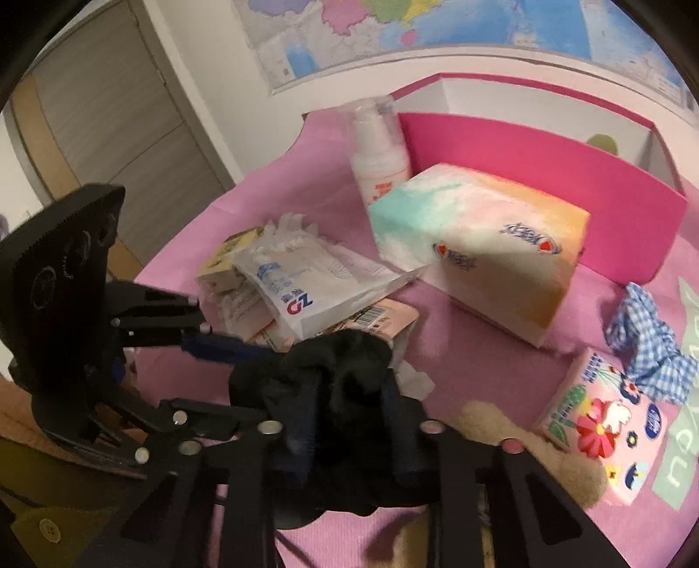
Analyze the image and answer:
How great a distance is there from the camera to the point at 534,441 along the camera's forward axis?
71 mm

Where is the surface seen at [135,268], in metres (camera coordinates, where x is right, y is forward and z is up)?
(-1.039, 0.978, 0.175)

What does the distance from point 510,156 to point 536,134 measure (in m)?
0.03

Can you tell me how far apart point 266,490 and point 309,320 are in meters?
0.09

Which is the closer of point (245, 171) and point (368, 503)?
point (368, 503)

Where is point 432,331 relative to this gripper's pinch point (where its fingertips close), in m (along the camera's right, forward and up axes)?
(0.044, 0.015, 0.022)

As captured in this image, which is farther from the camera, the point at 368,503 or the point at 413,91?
the point at 413,91

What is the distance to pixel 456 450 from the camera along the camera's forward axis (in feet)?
0.22

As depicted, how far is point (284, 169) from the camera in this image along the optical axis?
1.236ft

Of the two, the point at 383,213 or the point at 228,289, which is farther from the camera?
the point at 228,289

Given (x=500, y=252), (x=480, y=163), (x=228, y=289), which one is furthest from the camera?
(x=228, y=289)

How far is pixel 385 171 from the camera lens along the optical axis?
0.516 ft

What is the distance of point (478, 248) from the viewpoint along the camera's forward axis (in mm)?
107

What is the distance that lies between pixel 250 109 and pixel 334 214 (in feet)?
2.49

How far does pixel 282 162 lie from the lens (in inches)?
16.00

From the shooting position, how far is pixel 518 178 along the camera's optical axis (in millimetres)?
129

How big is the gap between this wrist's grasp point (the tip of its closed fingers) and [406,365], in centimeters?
2.7

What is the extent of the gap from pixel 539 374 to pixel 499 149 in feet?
0.42

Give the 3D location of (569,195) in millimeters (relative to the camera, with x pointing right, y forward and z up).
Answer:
(126, 107, 63)

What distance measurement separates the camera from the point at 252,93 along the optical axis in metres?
0.57

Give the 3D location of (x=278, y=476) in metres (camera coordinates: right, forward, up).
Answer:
(-0.020, 0.061, -0.047)

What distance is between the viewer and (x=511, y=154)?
0.12 m

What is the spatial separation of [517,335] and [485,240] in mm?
53

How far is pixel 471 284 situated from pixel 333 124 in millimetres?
449

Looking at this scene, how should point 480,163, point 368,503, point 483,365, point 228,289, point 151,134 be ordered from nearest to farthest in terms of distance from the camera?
1. point 368,503
2. point 483,365
3. point 480,163
4. point 228,289
5. point 151,134

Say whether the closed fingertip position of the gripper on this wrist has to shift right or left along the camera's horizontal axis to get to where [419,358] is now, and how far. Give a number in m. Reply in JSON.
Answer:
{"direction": "right", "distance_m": 0.035}

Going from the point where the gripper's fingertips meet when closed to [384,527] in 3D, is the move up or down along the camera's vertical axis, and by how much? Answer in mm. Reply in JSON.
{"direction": "down", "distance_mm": 68}
